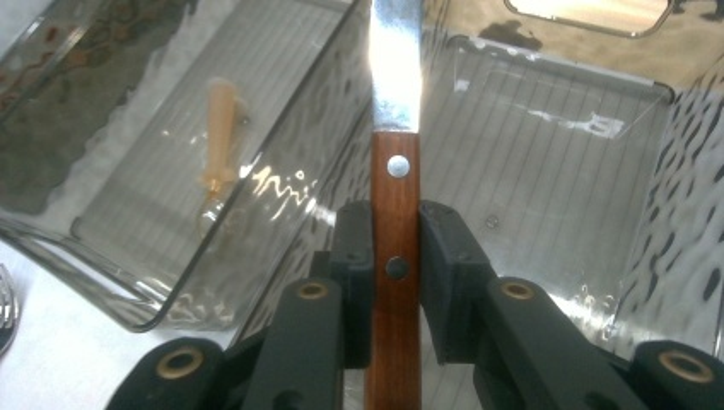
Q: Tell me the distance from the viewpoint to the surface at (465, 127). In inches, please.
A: 9.6in.
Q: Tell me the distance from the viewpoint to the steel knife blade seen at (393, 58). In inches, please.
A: 3.4in.
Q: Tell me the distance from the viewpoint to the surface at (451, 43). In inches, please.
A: 10.6in.
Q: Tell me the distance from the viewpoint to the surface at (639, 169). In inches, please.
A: 8.7in.
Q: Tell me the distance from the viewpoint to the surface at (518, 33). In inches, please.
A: 9.9in.
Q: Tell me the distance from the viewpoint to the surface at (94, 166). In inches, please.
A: 10.3in.
